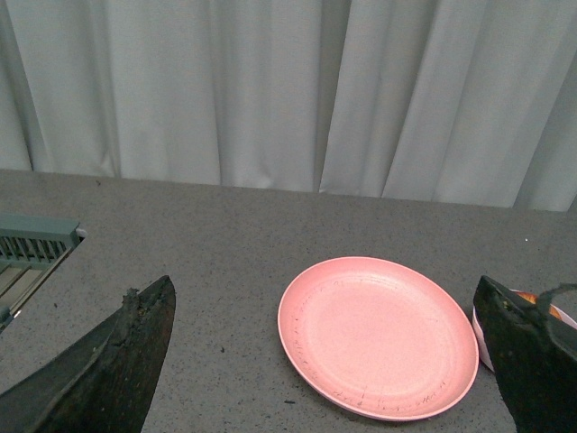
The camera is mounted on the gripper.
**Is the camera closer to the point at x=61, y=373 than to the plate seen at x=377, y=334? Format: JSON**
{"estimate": true}

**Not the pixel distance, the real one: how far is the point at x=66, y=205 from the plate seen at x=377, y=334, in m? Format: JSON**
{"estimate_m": 0.575}

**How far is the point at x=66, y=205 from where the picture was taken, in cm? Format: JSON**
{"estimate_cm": 64.4}

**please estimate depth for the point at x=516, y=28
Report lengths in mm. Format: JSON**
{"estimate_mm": 544}

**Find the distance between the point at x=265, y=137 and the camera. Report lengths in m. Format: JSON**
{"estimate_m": 0.675}

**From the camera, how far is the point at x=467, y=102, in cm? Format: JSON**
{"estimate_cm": 61.6}

